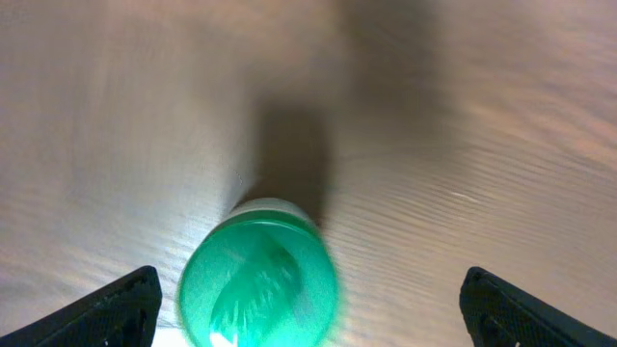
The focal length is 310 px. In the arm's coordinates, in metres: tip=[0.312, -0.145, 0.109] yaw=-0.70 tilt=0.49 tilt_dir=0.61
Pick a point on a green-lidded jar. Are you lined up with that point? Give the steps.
Green-lidded jar: at (260, 284)
Going straight down, the gripper lands at: (296, 256)
Gap right in the image ≈ -0.014 m
Gap up in the image ≈ -0.011 m
Image right, in the arm's axes = (cos(yaw), sin(yaw)) = (cos(-0.70), sin(-0.70)) = (0.765, -0.644)
Image up, in the arm's axes = (-sin(yaw), cos(yaw)) = (0.644, 0.765)
Move = gap right · image right + gap up · image up = -0.014 · (0.765, -0.644) + (-0.011) · (0.644, 0.765) = (-0.018, 0.001) m
New position = tip + move = (0.312, -0.145) + (-0.018, 0.001) = (0.294, -0.144) m
Length of the move = √((-0.018)² + 0.001²) = 0.018 m
Lined up (within 0.02 m)? 0.018 < 0.02, so yes
